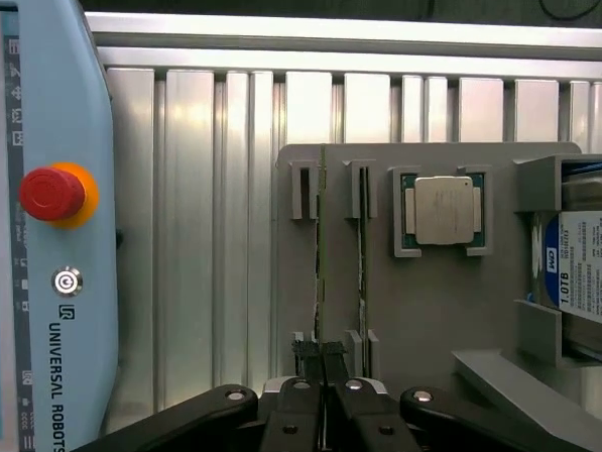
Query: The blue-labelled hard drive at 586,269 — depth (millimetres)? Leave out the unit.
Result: 214
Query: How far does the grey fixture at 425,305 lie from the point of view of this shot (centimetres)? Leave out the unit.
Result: 26.5
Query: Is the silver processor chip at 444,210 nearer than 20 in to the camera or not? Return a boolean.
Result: true
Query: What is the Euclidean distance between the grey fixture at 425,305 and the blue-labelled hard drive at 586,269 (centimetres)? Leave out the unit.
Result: 9.4
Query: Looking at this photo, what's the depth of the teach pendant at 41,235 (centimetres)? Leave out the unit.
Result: 22.6
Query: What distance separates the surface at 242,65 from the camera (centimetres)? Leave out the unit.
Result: 26.7
